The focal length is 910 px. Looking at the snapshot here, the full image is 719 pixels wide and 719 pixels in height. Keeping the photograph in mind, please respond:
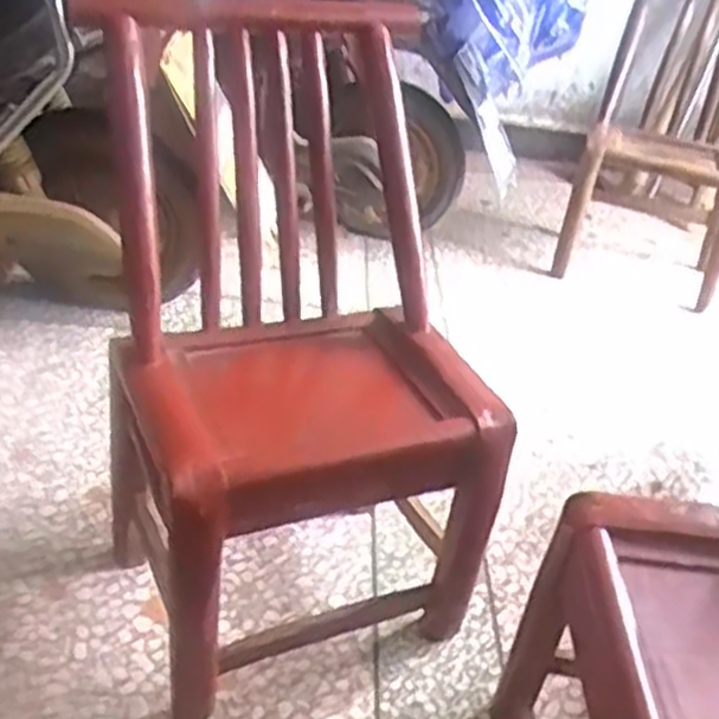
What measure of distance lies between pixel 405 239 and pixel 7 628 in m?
0.64

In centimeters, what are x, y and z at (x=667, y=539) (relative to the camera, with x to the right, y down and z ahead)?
(29.3, 17.1, 86.0)

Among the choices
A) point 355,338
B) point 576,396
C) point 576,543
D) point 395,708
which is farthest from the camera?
point 576,396

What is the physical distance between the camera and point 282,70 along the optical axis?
989mm

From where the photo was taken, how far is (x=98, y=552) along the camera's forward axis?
45.70 inches

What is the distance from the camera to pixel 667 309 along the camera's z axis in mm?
1950

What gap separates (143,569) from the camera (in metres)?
1.15

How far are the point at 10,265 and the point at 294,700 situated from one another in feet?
2.80

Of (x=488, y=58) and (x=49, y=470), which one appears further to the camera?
(x=488, y=58)

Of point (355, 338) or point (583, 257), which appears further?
point (583, 257)

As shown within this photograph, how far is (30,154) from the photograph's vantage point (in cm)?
143.3

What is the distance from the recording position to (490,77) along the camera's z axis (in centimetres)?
196.1

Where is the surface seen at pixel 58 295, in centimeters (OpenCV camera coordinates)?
(-51.1, -10.9, 155.0)

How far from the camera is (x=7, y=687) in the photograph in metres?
0.99

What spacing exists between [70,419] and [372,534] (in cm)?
50.2

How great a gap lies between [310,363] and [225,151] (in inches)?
10.70

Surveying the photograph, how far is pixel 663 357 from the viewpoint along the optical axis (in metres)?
1.78

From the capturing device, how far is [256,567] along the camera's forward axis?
1.18m

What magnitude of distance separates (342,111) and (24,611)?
3.691ft

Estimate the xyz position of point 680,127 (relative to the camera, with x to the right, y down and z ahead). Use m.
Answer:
(0.773, -0.559, 2.167)

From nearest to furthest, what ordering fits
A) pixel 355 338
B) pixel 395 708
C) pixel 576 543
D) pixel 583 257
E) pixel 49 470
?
pixel 576 543
pixel 395 708
pixel 355 338
pixel 49 470
pixel 583 257

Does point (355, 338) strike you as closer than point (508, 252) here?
Yes

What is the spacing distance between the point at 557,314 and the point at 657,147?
0.44m
